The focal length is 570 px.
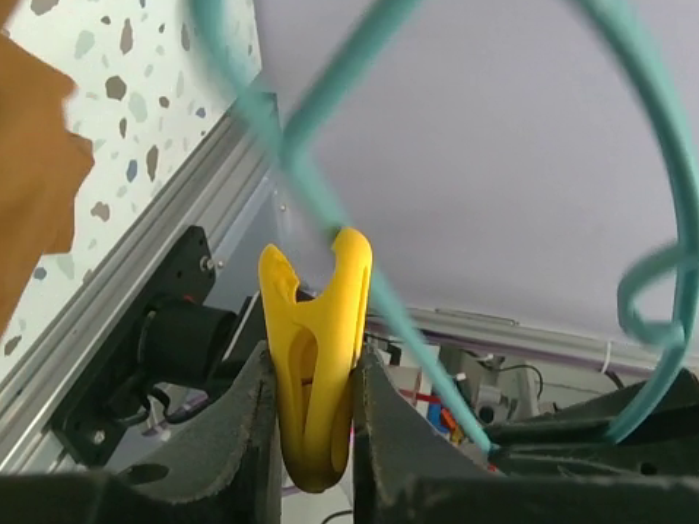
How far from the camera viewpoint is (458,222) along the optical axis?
661 millimetres

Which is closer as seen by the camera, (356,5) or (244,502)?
(244,502)

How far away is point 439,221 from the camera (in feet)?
2.189

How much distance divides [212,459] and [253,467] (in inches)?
0.50

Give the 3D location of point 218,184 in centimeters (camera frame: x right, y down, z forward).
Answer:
(-12.2, -7.2, 52.9)

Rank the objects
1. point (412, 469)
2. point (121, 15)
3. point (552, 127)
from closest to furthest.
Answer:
point (412, 469), point (121, 15), point (552, 127)

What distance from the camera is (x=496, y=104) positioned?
0.551 m

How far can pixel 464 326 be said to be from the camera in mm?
749

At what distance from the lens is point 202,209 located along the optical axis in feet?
1.664

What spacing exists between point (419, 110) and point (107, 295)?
1.152 feet

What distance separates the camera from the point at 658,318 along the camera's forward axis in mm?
671

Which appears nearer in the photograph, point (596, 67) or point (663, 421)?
point (663, 421)

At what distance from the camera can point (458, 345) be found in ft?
2.474

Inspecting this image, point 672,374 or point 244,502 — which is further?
point 672,374

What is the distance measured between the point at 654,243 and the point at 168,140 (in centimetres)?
50.4

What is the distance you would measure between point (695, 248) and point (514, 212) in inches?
18.72

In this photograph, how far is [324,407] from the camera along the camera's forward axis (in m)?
0.117

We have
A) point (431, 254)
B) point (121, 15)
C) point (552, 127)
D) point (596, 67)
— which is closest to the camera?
point (121, 15)

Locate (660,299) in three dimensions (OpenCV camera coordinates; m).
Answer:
(0.361, 0.044, 0.653)

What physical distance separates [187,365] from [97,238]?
0.106 meters

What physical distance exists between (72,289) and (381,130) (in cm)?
36.2

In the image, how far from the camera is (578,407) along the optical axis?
311 millimetres

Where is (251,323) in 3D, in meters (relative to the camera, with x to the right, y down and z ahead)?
(-0.067, 0.042, 0.395)
